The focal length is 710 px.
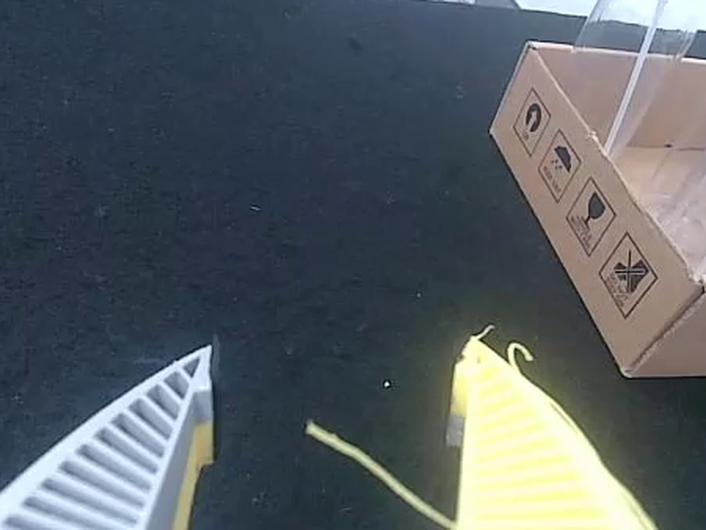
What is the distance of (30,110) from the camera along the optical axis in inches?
11.71

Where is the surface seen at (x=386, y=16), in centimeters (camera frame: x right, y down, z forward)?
(2.0, -14.7, 42.0)

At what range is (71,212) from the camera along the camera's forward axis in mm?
264

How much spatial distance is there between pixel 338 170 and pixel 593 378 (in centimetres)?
13.4

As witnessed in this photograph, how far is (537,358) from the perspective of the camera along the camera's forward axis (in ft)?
0.885

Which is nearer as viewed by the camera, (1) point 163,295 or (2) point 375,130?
(1) point 163,295

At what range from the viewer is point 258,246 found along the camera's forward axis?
0.900ft

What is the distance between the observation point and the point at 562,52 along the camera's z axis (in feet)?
1.080

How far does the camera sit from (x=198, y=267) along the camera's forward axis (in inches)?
10.27

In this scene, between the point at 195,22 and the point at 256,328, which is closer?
the point at 256,328

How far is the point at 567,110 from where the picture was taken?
0.300 metres

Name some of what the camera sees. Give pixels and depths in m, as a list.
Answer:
- box (595, 226): 0.283 m

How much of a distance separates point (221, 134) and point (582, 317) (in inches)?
6.69

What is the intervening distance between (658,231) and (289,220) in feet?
0.439

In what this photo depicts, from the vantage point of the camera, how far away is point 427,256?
0.959ft

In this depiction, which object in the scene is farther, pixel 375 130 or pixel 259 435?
pixel 375 130

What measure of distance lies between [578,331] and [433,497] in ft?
0.319

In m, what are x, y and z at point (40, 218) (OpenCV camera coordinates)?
(-0.117, -0.017, 0.258)
